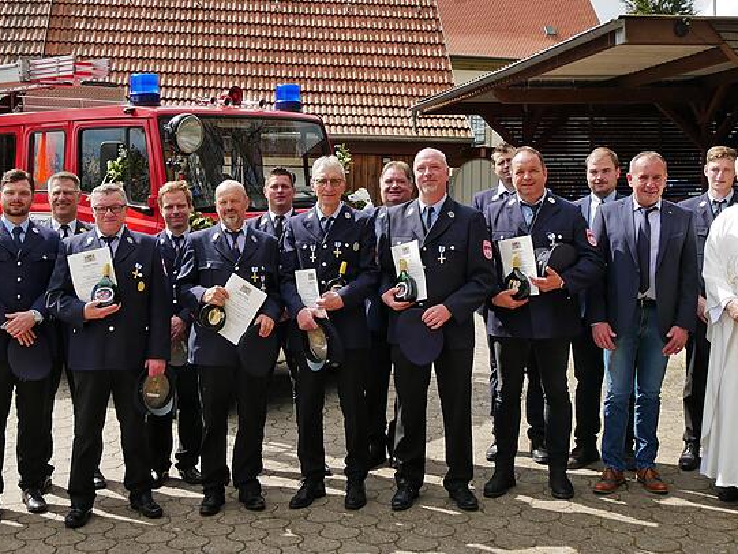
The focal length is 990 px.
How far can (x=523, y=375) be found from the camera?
217 inches

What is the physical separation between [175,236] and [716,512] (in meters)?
3.40

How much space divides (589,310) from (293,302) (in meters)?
1.65

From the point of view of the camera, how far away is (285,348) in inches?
215

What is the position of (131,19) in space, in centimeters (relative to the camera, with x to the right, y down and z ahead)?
(-483, -523, 2028)

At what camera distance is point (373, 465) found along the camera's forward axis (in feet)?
20.0

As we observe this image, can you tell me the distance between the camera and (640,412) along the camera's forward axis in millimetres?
5541

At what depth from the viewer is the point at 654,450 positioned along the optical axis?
560cm

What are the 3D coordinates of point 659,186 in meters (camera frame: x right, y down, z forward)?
(1.60, -0.50, 5.45)

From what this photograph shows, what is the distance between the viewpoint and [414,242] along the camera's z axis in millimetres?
5213

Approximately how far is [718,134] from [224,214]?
9.19m

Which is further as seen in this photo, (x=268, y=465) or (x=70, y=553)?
(x=268, y=465)

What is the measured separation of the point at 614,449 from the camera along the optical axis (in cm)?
552

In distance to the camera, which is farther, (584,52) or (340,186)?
(584,52)

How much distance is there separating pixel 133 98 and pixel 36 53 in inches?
518

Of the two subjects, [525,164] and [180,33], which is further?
[180,33]

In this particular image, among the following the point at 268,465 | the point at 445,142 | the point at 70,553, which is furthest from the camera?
the point at 445,142

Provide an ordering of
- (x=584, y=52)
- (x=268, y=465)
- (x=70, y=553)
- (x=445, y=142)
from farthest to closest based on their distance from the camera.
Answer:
(x=445, y=142), (x=584, y=52), (x=268, y=465), (x=70, y=553)

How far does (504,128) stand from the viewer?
611 inches

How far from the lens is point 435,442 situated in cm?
668

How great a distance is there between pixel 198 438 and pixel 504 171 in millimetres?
2821

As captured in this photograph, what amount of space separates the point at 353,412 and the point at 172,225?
5.12 feet

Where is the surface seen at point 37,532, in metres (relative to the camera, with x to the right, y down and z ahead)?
(-1.67, 1.29, 5.02)
